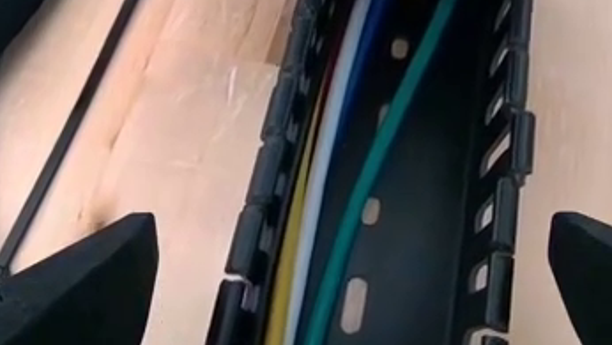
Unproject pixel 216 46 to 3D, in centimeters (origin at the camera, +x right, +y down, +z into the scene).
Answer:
(-2.7, -3.8, 17.3)

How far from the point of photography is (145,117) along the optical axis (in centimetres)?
16.6

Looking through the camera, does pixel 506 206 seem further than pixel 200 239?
No

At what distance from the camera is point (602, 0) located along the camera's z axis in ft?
0.562

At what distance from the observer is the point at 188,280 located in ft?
0.493

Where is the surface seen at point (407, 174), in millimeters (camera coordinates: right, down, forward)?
(27, 0, 154)

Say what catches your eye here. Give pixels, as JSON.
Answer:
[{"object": "thin black zip tie", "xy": [108, 46]}, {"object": "cables", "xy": [370, 168]}, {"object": "slotted black cable tray", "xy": [490, 230]}]

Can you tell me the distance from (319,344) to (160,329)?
0.040 m

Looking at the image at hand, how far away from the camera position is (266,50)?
17.2 cm

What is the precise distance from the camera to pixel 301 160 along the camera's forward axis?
0.142m

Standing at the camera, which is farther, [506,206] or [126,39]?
[126,39]

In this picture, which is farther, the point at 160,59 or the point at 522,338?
the point at 160,59

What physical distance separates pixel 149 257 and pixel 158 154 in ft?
0.214

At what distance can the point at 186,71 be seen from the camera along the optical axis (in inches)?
6.73

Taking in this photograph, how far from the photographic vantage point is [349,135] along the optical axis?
0.515 feet

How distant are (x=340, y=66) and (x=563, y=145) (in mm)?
66

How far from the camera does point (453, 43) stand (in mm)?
163

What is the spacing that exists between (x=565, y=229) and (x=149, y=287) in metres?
0.074
